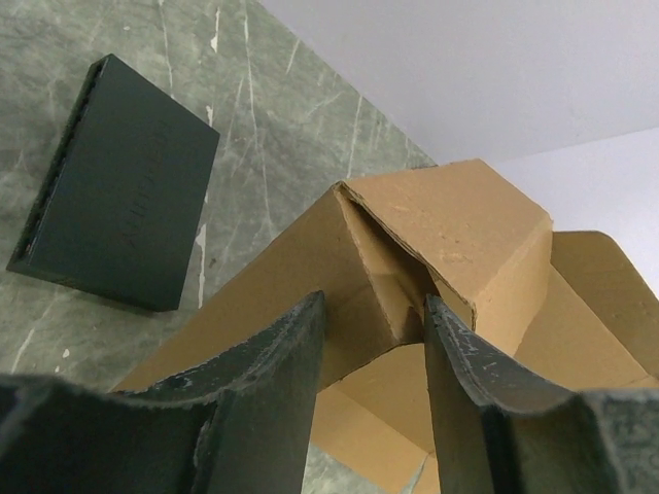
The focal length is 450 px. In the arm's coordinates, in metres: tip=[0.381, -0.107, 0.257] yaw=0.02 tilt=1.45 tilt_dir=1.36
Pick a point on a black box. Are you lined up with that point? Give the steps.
Black box: at (109, 231)
Going straight down, the gripper lands at: (374, 301)
Gap right in the image ≈ 0.019 m, ignoring height (the point only appears left of the landing spot because of the viewpoint)
Gap up in the image ≈ 0.084 m
Image right, in the arm's axes = (cos(yaw), sin(yaw)) = (cos(0.02), sin(0.02)) = (1.000, 0.020)
Image up, in the arm's axes = (-sin(yaw), cos(yaw)) = (-0.020, 1.000)
Move = gap right * image right + gap up * image up = 0.019 * (1.000, 0.020) + 0.084 * (-0.020, 1.000) = (0.017, 0.084) m
New position = tip + move = (0.381, -0.107) + (0.017, 0.084) = (0.398, -0.023) m
Distance to move = sqrt(0.017^2 + 0.084^2) = 0.086 m
Lined up (within 0.02 m)? 0.086 >= 0.02, so no
